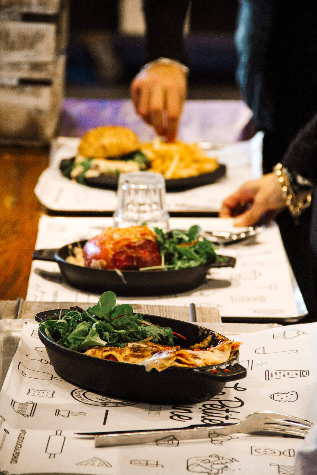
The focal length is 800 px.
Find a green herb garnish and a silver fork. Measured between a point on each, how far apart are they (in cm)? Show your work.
Green herb garnish: pixel (103, 327), depth ≈ 77.1 cm
Silver fork: pixel (207, 432), depth ≈ 67.9 cm
Offset in the image plane ≈ 12.2 cm
Depth offset = 77.1 − 67.9 = 9.2 cm
Distance = √(offset in the image plane² + depth offset²) = √(12.2² + 9.2²) = 15.3 cm
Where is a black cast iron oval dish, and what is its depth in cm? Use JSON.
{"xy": [138, 374], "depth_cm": 70.5}
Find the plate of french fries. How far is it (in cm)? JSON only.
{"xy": [141, 157], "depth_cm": 160.2}
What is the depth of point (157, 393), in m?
0.717
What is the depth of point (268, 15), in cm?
170.3
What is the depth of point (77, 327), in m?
0.761
